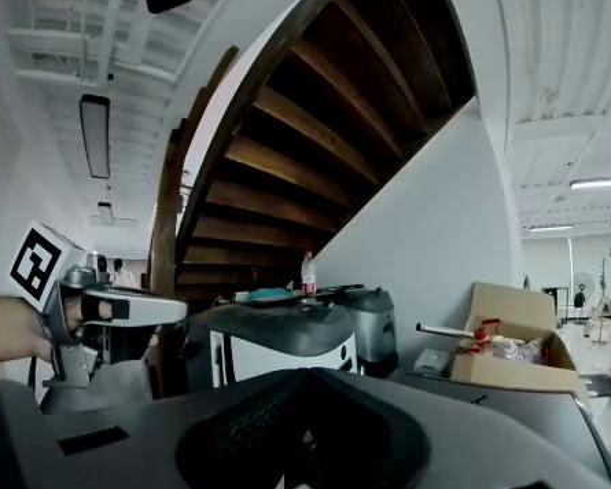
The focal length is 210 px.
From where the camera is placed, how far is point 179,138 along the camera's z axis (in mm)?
1374

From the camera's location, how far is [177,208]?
1344 millimetres

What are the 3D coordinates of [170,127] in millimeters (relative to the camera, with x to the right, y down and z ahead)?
(-1038, -927, 1359)

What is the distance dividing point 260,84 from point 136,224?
4.659 meters

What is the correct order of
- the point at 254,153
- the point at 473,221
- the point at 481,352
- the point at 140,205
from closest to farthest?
the point at 481,352, the point at 254,153, the point at 473,221, the point at 140,205

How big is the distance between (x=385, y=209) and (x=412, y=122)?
68.5 centimetres

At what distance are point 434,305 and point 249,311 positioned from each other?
1326 millimetres

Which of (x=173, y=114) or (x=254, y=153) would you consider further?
(x=173, y=114)

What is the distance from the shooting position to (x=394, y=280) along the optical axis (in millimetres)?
1532

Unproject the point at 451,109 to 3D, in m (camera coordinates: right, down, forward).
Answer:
(1.067, -1.038, 1.220)

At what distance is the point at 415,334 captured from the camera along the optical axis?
4.511ft

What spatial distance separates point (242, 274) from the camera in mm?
1881

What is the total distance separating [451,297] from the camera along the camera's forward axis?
1255 mm

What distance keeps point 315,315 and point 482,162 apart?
1.586 m

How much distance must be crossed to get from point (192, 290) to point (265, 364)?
1.432 m

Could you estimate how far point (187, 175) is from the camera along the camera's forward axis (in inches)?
56.37

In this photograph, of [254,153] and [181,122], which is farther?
[181,122]

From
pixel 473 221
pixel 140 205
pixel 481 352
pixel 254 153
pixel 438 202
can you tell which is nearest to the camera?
pixel 481 352

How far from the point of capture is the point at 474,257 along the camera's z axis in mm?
1187

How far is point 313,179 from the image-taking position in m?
1.369

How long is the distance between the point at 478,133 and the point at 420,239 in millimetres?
941

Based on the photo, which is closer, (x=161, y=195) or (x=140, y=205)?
(x=161, y=195)

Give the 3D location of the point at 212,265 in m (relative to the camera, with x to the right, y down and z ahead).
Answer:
(-0.757, 0.164, 1.592)
